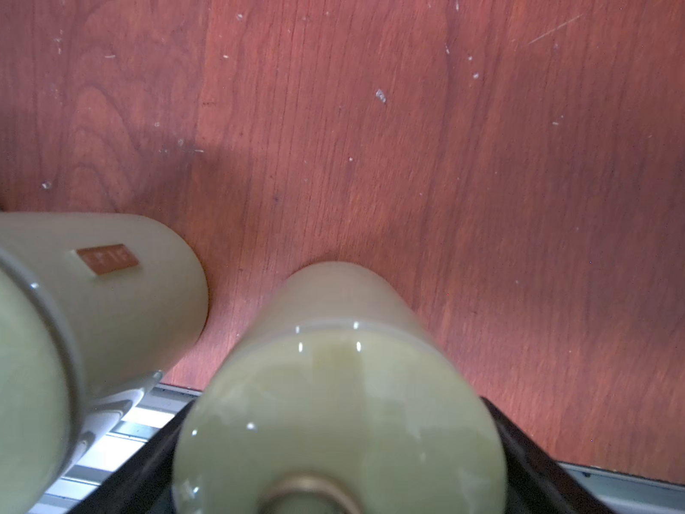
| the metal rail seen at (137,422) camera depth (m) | 0.154 |
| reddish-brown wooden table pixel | (519,155) |
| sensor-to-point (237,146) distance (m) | 0.140 |
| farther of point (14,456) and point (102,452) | point (102,452) |
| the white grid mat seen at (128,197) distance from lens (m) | not in this picture |
